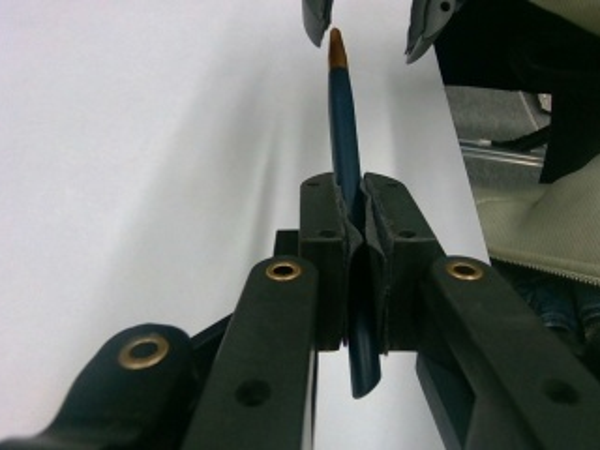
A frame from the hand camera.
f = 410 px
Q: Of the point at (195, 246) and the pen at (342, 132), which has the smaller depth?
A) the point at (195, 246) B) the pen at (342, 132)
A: B
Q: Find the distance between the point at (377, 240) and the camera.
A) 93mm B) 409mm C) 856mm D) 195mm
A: A
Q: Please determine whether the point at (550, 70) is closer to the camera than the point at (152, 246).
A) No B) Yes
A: A
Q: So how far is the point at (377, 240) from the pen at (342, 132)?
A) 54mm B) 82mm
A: A
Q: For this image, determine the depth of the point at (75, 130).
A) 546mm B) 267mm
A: B
